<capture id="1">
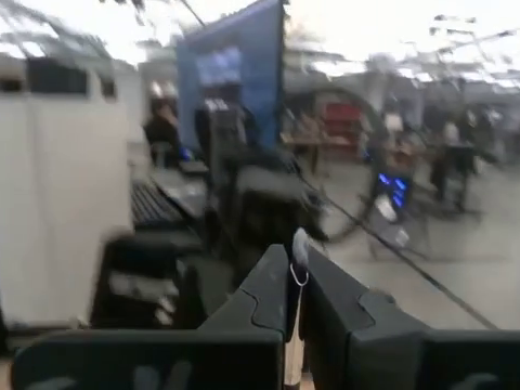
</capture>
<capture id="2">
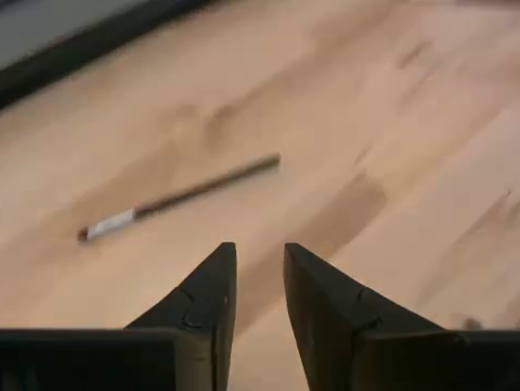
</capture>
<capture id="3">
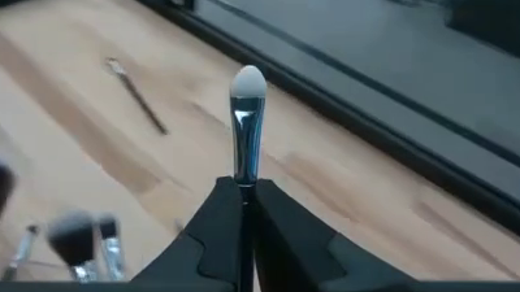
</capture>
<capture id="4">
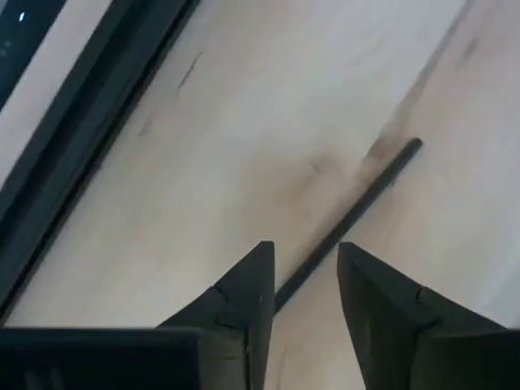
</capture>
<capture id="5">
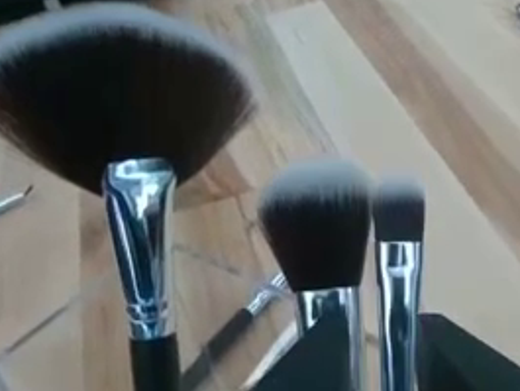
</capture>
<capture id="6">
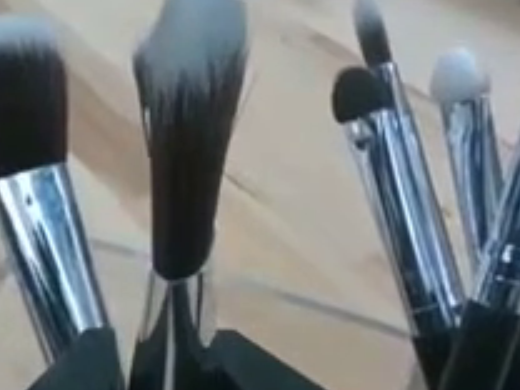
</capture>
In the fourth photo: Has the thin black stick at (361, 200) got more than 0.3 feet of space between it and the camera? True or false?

True

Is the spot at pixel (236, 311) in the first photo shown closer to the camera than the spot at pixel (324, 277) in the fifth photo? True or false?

True

